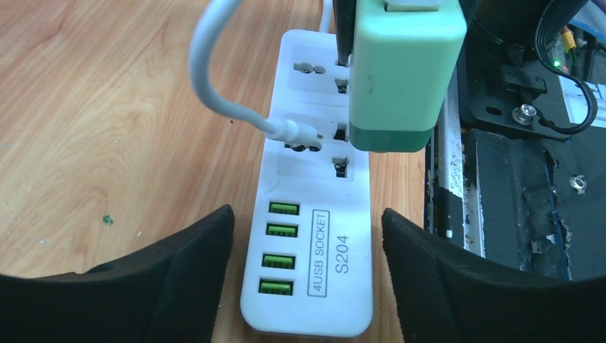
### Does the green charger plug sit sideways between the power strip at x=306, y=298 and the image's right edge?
Yes.

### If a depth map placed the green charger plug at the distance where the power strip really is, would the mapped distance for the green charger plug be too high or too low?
Too high.

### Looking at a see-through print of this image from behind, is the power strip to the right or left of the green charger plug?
Right.

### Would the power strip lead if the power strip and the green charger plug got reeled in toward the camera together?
No.

